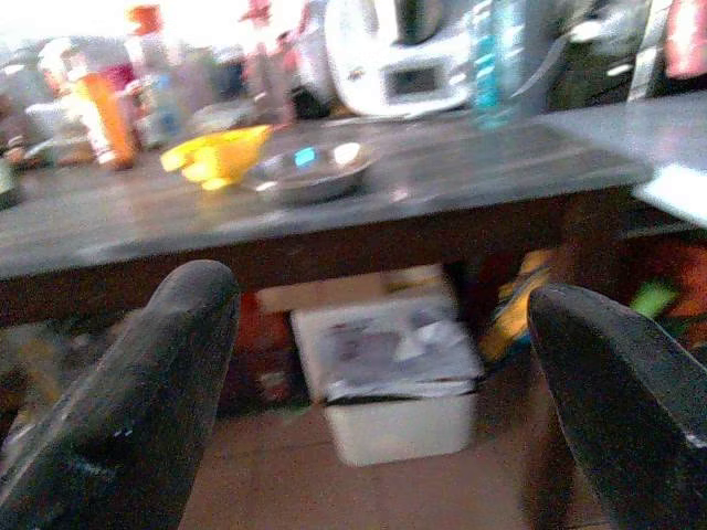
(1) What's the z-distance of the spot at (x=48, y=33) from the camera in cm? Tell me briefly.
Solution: Approximately 86.0 cm.
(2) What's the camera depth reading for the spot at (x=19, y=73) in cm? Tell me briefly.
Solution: 86.3 cm.
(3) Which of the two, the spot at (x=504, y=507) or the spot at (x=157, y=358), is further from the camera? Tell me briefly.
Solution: The spot at (x=504, y=507) lies farther out.
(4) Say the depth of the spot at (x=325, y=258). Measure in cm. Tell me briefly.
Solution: 48.4 cm or so.
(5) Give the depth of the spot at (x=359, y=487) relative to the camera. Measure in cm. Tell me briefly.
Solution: Around 93.5 cm.
